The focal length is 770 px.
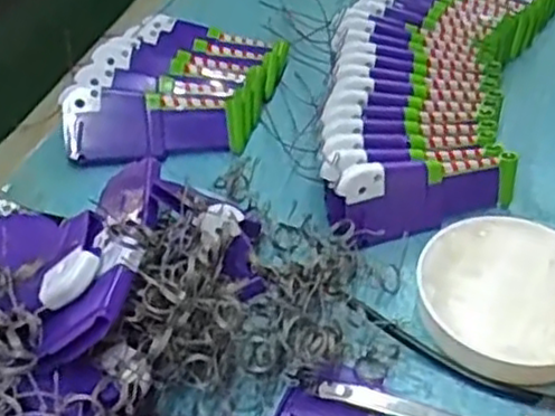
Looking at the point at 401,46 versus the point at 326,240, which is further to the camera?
the point at 401,46

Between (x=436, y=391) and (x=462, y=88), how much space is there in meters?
0.228

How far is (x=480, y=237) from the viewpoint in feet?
1.479

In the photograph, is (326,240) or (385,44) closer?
(326,240)

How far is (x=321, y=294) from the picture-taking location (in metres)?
0.419

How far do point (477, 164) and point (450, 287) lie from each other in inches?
3.53

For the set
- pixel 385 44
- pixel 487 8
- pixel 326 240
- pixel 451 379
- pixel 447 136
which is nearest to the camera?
pixel 451 379

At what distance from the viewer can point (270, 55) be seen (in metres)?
0.578

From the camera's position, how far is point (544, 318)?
411 mm

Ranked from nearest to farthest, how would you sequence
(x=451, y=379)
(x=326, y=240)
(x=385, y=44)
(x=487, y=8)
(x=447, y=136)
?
(x=451, y=379) < (x=326, y=240) < (x=447, y=136) < (x=385, y=44) < (x=487, y=8)

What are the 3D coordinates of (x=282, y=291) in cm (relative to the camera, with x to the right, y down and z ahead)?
(0.3, 4.4, 40.7)

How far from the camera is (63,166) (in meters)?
0.521

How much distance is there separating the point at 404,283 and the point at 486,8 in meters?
0.281

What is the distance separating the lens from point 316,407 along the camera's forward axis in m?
0.388

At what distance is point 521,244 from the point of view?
1.455 ft

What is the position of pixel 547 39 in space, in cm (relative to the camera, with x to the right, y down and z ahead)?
(22.8, -14.2, 63.0)

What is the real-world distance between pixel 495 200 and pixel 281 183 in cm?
13.8

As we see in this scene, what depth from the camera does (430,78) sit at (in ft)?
1.741

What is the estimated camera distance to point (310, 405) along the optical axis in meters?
0.389

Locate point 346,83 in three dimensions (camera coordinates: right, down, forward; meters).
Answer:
(0.046, -0.083, 0.508)

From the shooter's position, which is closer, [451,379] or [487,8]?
[451,379]

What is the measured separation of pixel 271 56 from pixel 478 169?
0.189 m

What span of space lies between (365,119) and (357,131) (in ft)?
0.049
